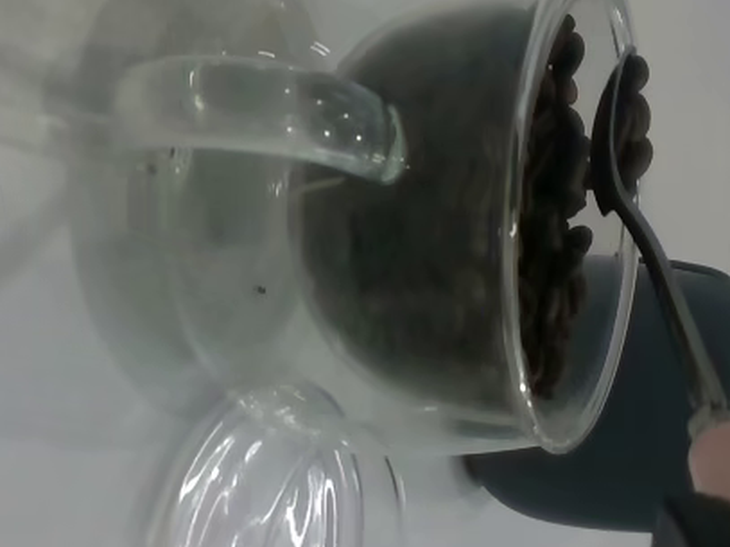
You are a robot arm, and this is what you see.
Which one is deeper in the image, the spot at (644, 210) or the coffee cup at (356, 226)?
the spot at (644, 210)
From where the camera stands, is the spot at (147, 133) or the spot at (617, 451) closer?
the spot at (147, 133)
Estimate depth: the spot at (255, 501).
about 25.9 cm
